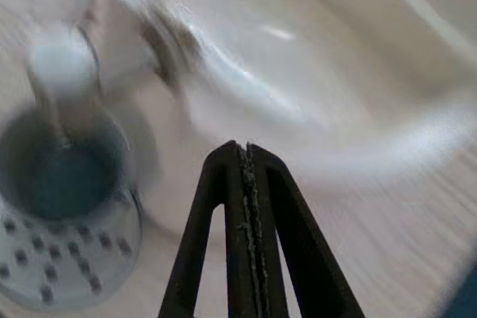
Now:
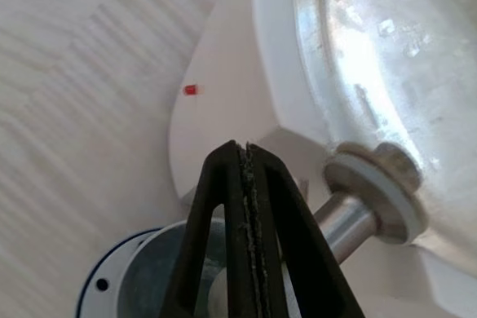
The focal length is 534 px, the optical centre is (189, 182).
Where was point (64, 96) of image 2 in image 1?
[14, 46]
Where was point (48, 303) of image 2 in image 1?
out of view
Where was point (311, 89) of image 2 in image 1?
out of view
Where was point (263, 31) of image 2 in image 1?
out of view
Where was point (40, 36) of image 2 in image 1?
out of view
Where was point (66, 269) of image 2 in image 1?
out of view
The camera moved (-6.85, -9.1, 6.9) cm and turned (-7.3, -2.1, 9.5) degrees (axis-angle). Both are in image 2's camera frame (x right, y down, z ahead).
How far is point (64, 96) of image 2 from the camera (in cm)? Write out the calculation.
Match in image 1: (14, 46)
Lens distortion: small
Corrected for the turn = (14, 46) rotated by (7.3, 2.1, -9.5) degrees = (3, 4)
Shift in y = 4 − 96 = -92 px
Pixels from centre = 4 − 182 = -178 px
Depth = (focal length × move down − pixels from centre × move ahead) / shift = (534 × (-9.1) − (-178) × 6.9) / (-92) = (-4859.4 − (-1228.2)) / (-92) = -3631.2 / (-92) = 39.5 cm
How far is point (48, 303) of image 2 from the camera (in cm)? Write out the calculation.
Match in image 1: out of view, so can't triangulate
Depth by eye ≈ 36.6 cm
